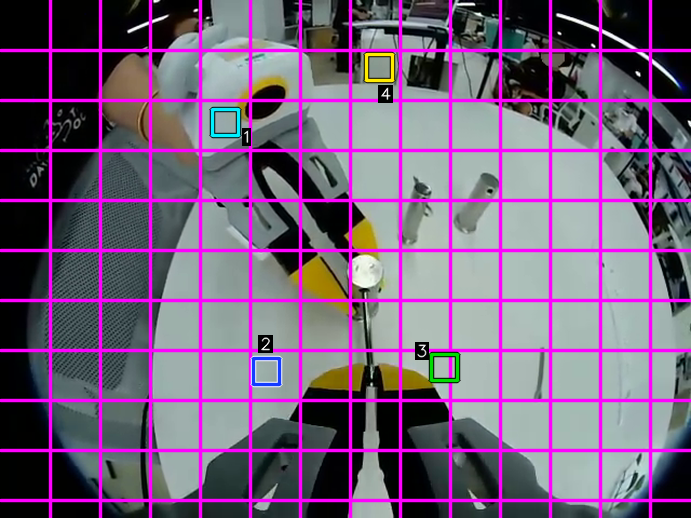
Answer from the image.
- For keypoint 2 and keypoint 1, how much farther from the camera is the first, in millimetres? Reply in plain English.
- 74 mm farther.
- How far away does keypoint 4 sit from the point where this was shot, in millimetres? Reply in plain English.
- Estimated at 1347 mm.
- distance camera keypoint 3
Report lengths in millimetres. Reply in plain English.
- 157 mm, roughly.
